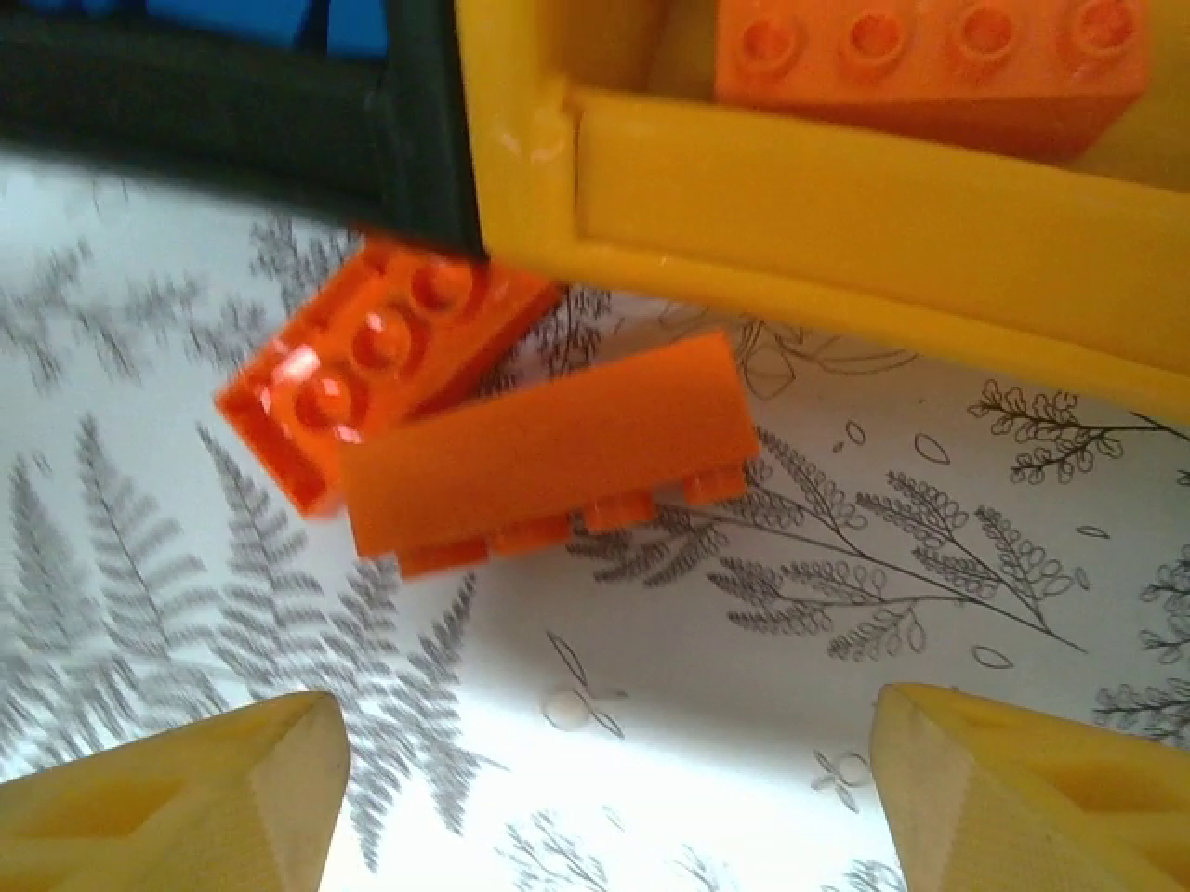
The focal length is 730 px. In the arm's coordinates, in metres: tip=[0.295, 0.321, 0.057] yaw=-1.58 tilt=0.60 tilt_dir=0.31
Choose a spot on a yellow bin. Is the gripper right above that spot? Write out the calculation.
Yellow bin: pixel (1034, 270)
Going straight down, the gripper lands at: (654, 665)
Gap right in the image ≈ 0.055 m
Gap up in the image ≈ 0.056 m
Image right, in the arm's axes = (cos(yaw), sin(yaw)) = (cos(-1.58), sin(-1.58)) = (-0.009, -1.000)
Image up, in the arm's axes = (-sin(yaw), cos(yaw)) = (1.000, -0.009)
Move = gap right × image right + gap up × image up = 0.055 × (-0.009, -1.000) + 0.056 × (1.000, -0.009) = (0.056, -0.056) m
Goal = tip + move = (0.295, 0.321) + (0.056, -0.056) = (0.351, 0.265) m
Length of the move = √(0.056² + (-0.056)²) = 0.079 m
Lined up (within 0.02 m)? 0.079 ≥ 0.02, so no
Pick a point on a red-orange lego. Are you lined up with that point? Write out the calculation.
Red-orange lego: pixel (486, 478)
Going straight down, the gripper lands at: (654, 665)
Gap right in the image ≈ -0.021 m
Gap up in the image ≈ 0.033 m
Image right, in the arm's axes = (cos(yaw), sin(yaw)) = (cos(-1.58), sin(-1.58)) = (-0.009, -1.000)
Image up, in the arm's axes = (-sin(yaw), cos(yaw)) = (1.000, -0.009)
Move = gap right × image right + gap up × image up = -0.021 × (-0.009, -1.000) + 0.033 × (1.000, -0.009) = (0.033, 0.021) m
Goal = tip + move = (0.295, 0.321) + (0.033, 0.021) = (0.328, 0.342) m
Length of the move = √(0.033² + 0.021²) = 0.039 m
Lined up (within 0.02 m)? 0.039 ≥ 0.02, so no
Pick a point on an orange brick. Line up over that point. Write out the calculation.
Orange brick: pixel (1027, 78)
Going straight down, the gripper lands at: (654, 665)
Gap right in the image ≈ 0.062 m
Gap up in the image ≈ 0.091 m
Image right, in the arm's axes = (cos(yaw), sin(yaw)) = (cos(-1.58), sin(-1.58)) = (-0.009, -1.000)
Image up, in the arm's axes = (-sin(yaw), cos(yaw)) = (1.000, -0.009)
Move = gap right × image right + gap up × image up = 0.062 × (-0.009, -1.000) + 0.091 × (1.000, -0.009) = (0.090, -0.063) m
Goal = tip + move = (0.295, 0.321) + (0.090, -0.063) = (0.385, 0.258) m
Length of the move = √(0.090² + (-0.063)²) = 0.110 m
Lined up before moving (within 0.02 m)? 0.110 ≥ 0.02, so no
